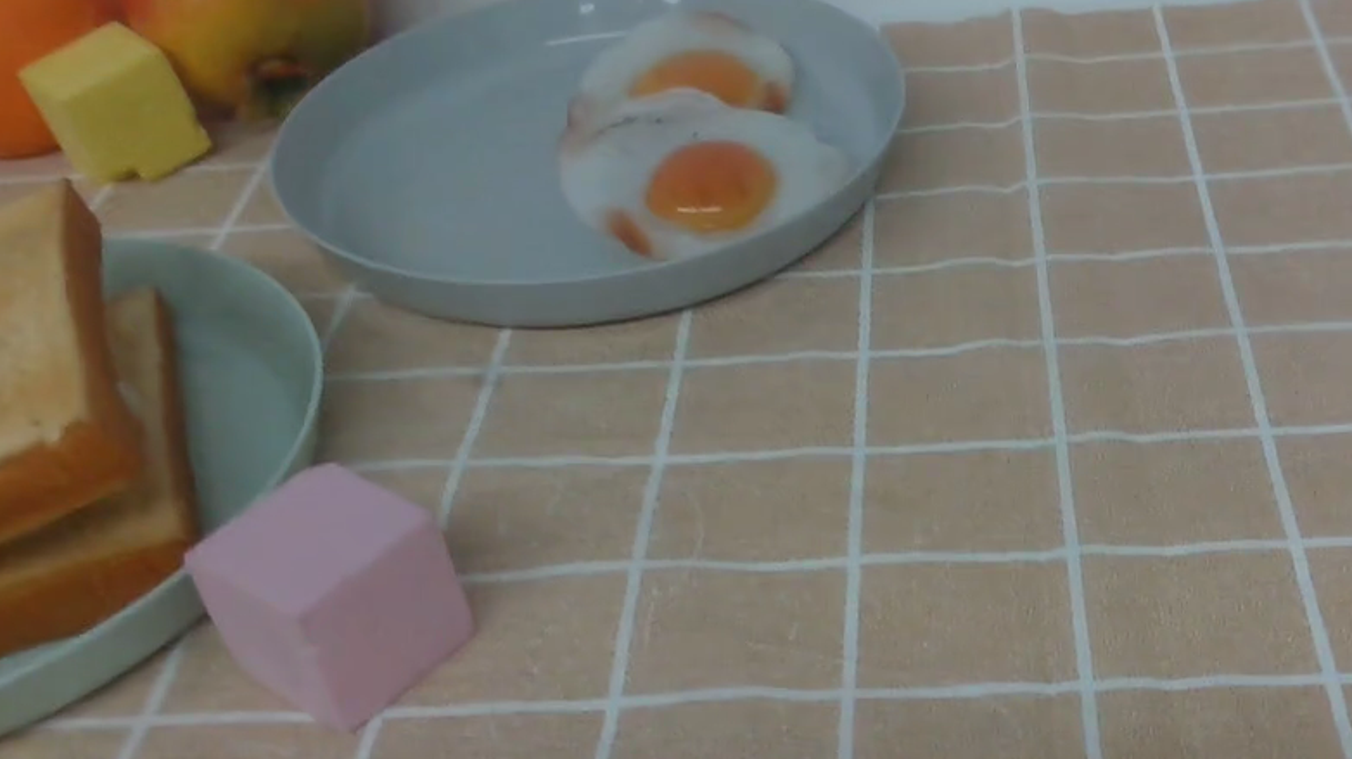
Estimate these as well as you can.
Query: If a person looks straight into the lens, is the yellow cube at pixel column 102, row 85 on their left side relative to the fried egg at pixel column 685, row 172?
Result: No
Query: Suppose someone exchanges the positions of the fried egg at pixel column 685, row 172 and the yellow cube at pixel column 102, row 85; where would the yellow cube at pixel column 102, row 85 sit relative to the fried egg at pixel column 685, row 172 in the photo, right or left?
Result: Right
